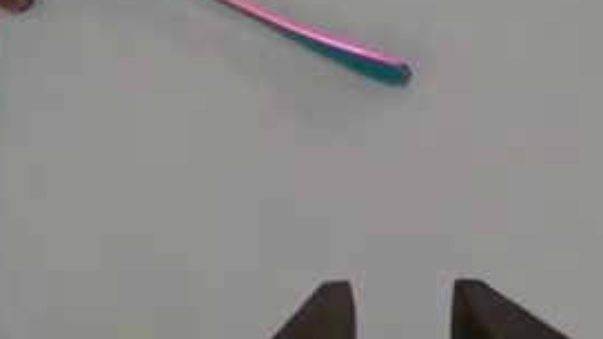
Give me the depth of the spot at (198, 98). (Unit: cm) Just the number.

31.8

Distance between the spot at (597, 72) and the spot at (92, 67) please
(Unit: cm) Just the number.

21.9

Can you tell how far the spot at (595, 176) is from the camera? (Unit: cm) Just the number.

29.0

